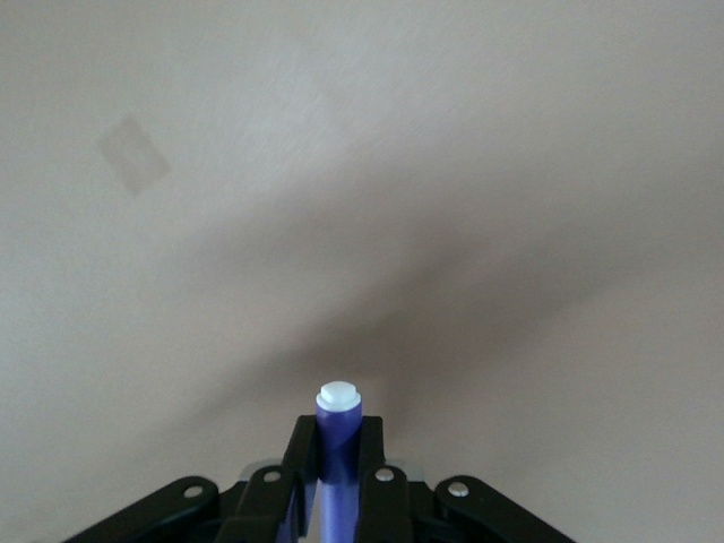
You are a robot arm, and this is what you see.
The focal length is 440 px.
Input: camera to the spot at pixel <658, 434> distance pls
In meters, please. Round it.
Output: About 0.25 m.
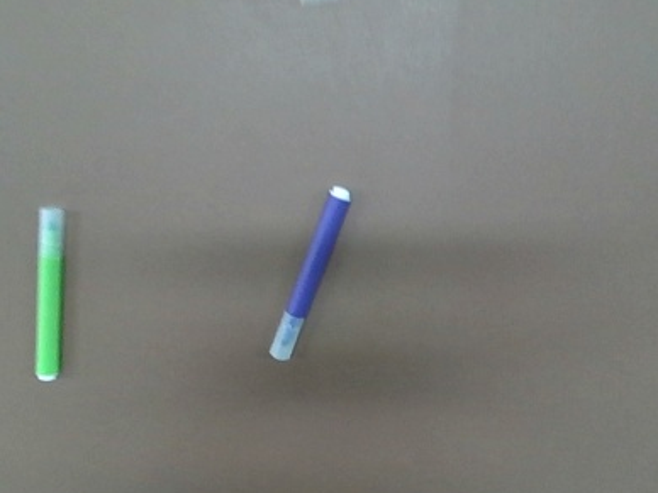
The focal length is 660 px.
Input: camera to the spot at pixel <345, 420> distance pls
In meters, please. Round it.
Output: About 0.49 m.
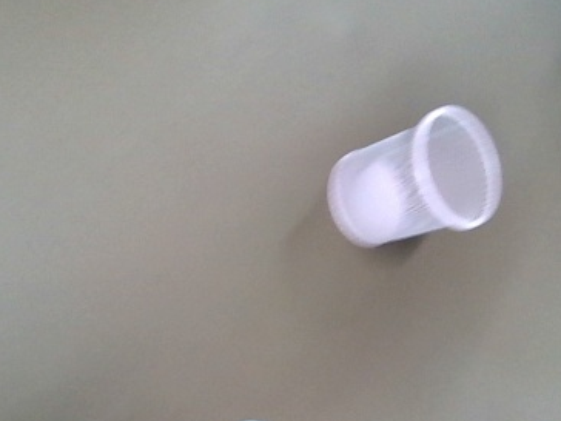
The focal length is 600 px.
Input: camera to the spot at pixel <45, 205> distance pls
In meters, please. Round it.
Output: About 0.36 m.
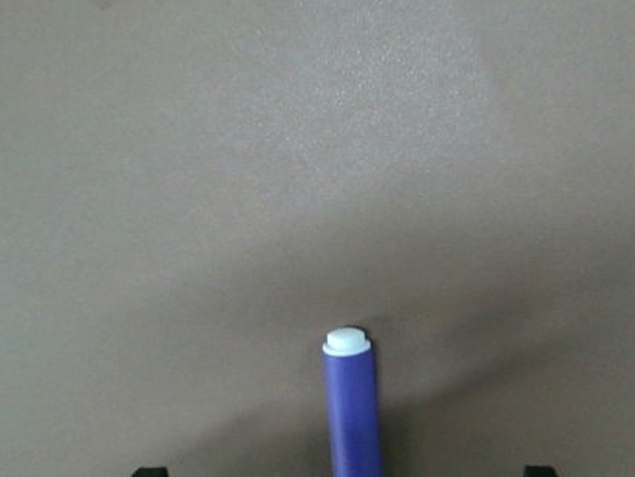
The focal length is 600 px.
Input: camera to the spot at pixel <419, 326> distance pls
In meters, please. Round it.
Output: About 0.19 m.
